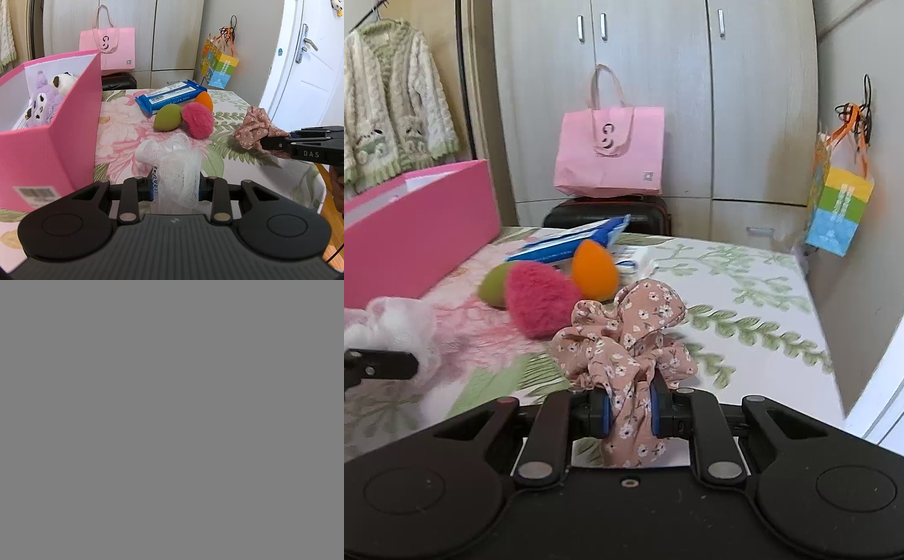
[request] How far off is the pink box located at (65, 137) from whoever took this picture?
[reply] 92 mm
[request] Where along the depth axis is the flowered table located at (120, 120), counting from the camera?
[reply] 273 mm
[request] Measure how much further back the pink fluffy puff located at (198, 122) is relative to point (88, 157).
[reply] 83 mm
[request] Tell me which of point (222, 150) and point (101, 93) sits nearer to the lens.
[reply] Point (222, 150)
[request] Which is farther out, point (302, 154) or point (83, 65)?
[reply] Point (83, 65)
[request] Looking at this photo, what's the depth of point (265, 47)?
[reply] 562 mm
